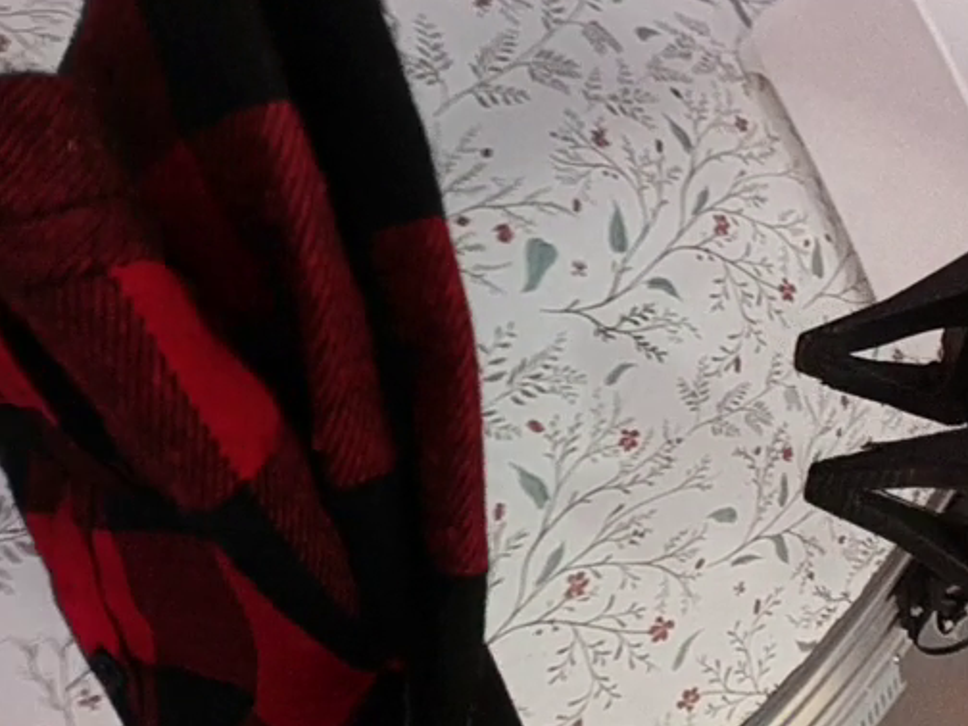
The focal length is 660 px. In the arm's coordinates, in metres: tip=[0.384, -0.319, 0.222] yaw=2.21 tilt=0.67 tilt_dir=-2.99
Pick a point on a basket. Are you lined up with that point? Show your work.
Basket: at (922, 54)
Going straight down, the gripper lands at: (280, 503)
Gap right in the picture: about 0.334 m
Gap up in the picture: about 0.241 m
Picture right, in the arm's axes = (cos(yaw), sin(yaw)) = (cos(2.21), sin(2.21)) = (-0.597, 0.803)
Picture up, in the arm's axes = (-sin(yaw), cos(yaw)) = (-0.803, -0.597)
Move = gap right * picture right + gap up * picture up = 0.334 * (-0.597, 0.803) + 0.241 * (-0.803, -0.597) = (-0.393, 0.124) m
New position = tip + move = (0.384, -0.319) + (-0.393, 0.124) = (-0.009, -0.195) m
Length of the move = sqrt((-0.393)^2 + 0.124^2) = 0.412 m
Lined up (within 0.02 m)? 0.412 >= 0.02, so no
